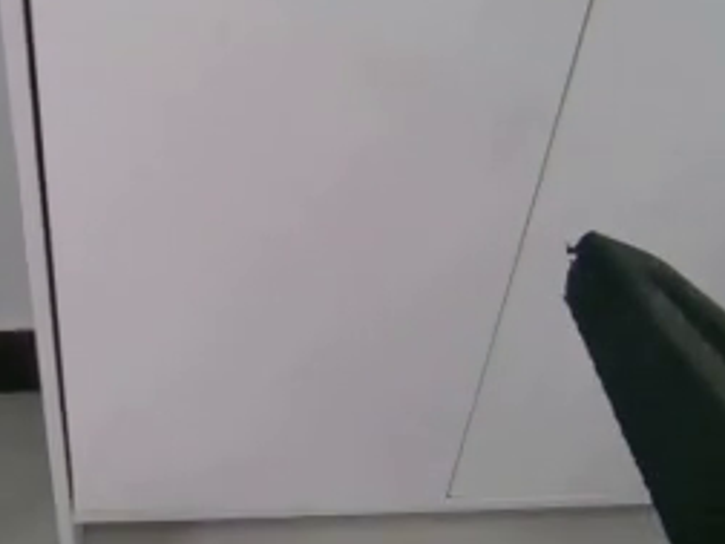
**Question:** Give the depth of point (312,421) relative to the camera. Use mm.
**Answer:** 544 millimeters

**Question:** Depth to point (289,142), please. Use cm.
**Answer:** 43.4 centimeters

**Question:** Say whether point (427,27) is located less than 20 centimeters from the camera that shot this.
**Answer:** no

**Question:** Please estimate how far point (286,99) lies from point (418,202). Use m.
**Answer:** 0.087 meters

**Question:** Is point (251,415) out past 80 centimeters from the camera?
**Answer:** no

